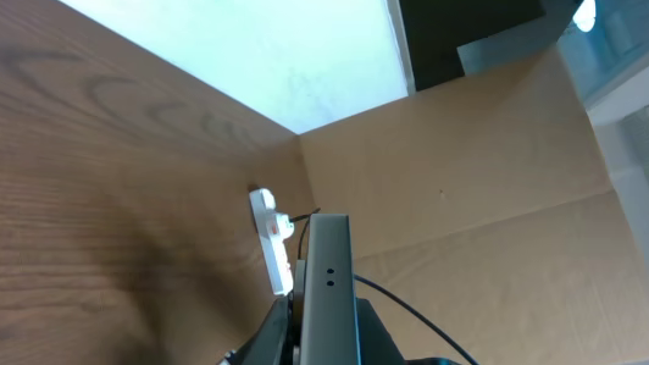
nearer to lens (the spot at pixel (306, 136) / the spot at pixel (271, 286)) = The spot at pixel (271, 286)
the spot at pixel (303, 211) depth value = 107.1 cm
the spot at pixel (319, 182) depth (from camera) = 119.7 cm
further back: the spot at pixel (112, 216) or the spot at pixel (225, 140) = The spot at pixel (225, 140)
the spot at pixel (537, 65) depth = 102.5 cm
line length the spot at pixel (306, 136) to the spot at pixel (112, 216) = 82.0 cm
